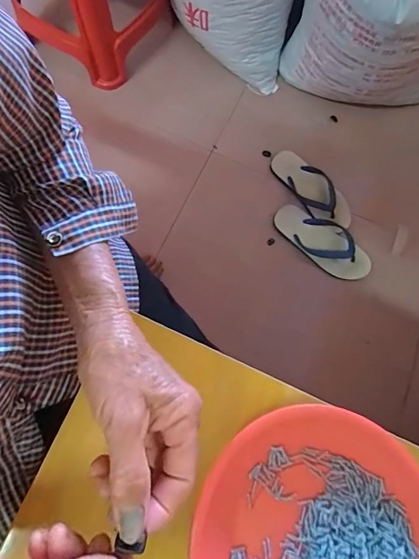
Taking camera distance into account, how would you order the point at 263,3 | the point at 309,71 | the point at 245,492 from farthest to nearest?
the point at 309,71 > the point at 263,3 > the point at 245,492

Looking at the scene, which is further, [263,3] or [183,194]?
[183,194]

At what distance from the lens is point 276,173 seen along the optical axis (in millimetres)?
924

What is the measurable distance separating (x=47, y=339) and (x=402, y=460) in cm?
30.9

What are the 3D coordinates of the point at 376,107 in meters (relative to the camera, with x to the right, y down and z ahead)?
(0.443, -0.464, 0.966)

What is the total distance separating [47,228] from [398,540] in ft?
1.214

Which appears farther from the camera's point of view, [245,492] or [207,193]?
[207,193]

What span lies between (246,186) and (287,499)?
0.705 metres

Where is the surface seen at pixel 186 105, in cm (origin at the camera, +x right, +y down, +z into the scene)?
(-6.0, -46.6, 96.0)

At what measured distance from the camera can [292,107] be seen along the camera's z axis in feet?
3.161

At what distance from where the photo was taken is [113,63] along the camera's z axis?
0.874 metres

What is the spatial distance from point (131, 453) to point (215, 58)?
96.9cm

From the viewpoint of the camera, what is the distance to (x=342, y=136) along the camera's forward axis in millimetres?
954

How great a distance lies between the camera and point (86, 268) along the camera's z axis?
313 millimetres

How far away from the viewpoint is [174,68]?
37.83 inches

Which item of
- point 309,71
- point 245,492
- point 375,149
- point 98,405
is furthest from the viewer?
point 375,149

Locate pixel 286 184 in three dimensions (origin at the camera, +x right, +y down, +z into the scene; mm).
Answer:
(186, -239, 921)

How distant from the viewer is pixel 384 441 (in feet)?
1.160

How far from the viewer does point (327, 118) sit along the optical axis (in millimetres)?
961

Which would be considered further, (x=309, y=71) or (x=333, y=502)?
(x=309, y=71)

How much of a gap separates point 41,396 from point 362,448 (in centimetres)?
27.2

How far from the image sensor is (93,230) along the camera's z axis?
0.326m

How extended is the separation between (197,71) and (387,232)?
2.064ft
